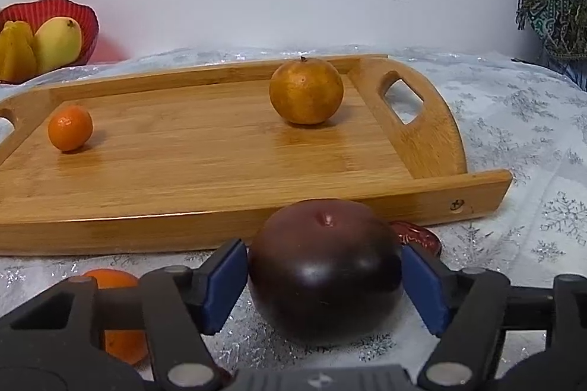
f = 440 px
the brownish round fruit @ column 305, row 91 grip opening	5.3 cm
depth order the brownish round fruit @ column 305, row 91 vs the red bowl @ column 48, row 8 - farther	The red bowl
